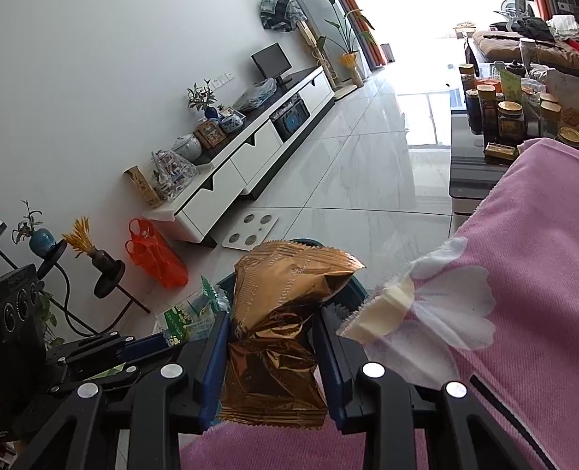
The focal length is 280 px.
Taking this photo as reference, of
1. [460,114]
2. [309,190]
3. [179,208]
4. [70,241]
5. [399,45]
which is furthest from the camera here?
[399,45]

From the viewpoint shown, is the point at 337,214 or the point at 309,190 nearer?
the point at 337,214

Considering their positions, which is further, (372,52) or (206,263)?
(372,52)

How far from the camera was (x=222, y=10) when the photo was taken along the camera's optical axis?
1.818 metres

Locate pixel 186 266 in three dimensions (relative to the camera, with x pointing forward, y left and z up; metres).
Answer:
(1.618, 0.617, -0.187)

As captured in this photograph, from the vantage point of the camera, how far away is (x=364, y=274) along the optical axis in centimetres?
107.2

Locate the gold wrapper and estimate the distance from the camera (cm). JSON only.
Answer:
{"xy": [278, 326], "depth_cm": 11.3}

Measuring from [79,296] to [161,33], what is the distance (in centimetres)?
180.0

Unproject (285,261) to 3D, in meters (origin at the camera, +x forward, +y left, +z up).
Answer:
(0.131, 0.002, -0.012)

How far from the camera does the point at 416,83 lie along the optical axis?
222.0 cm

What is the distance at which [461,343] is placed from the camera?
0.123 metres

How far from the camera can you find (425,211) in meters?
1.167

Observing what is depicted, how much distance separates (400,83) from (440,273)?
2.832 meters

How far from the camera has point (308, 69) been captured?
7.774 feet

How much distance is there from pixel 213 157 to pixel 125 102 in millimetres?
679

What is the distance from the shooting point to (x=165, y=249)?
4.728 ft

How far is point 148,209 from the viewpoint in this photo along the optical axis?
1.537 meters

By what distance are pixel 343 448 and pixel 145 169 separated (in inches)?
69.31
